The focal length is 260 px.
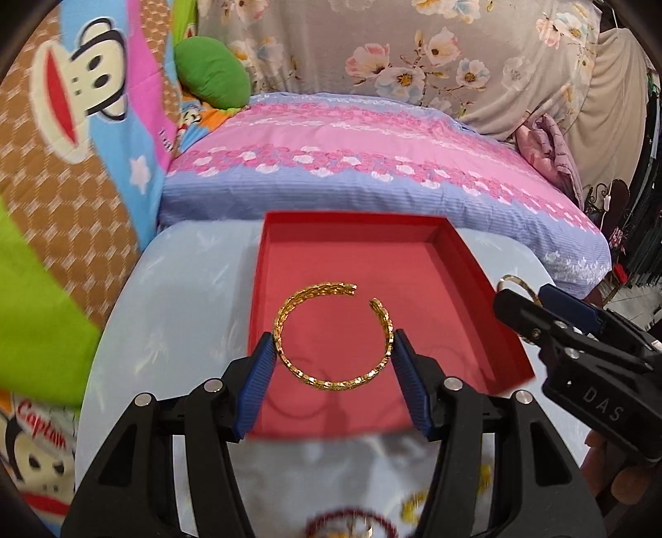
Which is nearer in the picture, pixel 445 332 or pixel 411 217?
pixel 445 332

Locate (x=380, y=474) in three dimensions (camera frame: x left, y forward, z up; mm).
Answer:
(-38, 150, -162)

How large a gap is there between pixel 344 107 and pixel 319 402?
0.921m

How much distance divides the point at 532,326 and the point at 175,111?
641 mm

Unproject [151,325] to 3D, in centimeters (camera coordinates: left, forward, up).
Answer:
(19.3, 21.9, -6.1)

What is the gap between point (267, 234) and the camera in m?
0.298

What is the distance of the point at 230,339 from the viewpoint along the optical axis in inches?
8.81

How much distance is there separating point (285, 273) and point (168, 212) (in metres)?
0.273

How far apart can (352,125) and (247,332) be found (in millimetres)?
634

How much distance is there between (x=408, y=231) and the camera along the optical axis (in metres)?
0.331

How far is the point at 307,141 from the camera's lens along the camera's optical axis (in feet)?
1.633

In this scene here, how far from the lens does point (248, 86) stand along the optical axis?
0.695m

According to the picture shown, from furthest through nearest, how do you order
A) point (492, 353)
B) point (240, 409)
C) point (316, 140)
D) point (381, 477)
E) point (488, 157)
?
point (488, 157) → point (316, 140) → point (492, 353) → point (381, 477) → point (240, 409)

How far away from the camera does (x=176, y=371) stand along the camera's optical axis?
0.192 m

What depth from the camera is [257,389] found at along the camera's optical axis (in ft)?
0.271

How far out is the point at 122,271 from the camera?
0.247 meters

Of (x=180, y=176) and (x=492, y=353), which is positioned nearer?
(x=492, y=353)

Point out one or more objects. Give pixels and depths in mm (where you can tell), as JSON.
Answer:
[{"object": "green pillow", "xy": [211, 77], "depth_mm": 536}, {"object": "open red box", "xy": [372, 265], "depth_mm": 307}, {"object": "gold braided cuff bracelet", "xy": [331, 337]}]
